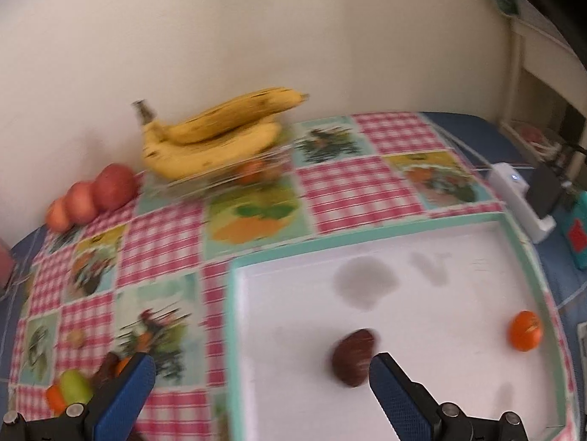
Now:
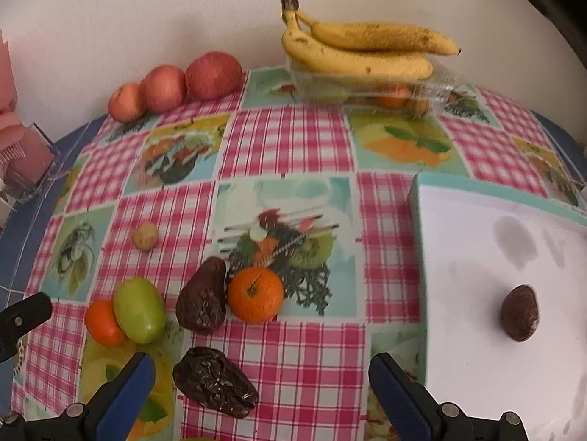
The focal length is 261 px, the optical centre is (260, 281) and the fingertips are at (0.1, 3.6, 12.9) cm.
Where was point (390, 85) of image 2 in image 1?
[239, 165]
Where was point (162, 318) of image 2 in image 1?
[89, 396]
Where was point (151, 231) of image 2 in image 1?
[79, 333]
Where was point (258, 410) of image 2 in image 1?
out of view
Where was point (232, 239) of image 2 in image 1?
[125, 335]
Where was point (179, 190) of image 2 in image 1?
[94, 299]
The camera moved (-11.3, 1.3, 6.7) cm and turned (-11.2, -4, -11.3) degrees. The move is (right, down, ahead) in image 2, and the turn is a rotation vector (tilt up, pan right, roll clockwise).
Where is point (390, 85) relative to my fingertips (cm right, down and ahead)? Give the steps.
Same point in image 1: (239, 165)
Lens distortion: too large to triangulate
Estimated depth ≈ 18.0 cm
Right of the camera ≈ 13.0 cm
Down from the camera ≈ -19.4 cm
From the fingertips = (right, down, depth) - fingertips = (13.0, -19.4, 18.0) - (0.1, 3.6, 12.9) = (12.9, -23.0, 5.1) cm
If I closed now, would that point be between the fingertips? no
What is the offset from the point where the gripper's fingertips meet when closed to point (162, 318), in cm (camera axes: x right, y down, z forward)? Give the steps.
Same point in image 1: (89, 396)
Lens distortion: too large to triangulate
Estimated depth ≈ 17.7 cm
Right of the camera ≈ -7.0 cm
Down from the camera ≈ 2.7 cm
From the fingertips = (right, down, depth) - fingertips = (-7.0, 2.7, 17.7) - (0.1, 3.6, 12.9) = (-7.1, -0.9, 4.8) cm
If I closed now, would that point be between the fingertips? no
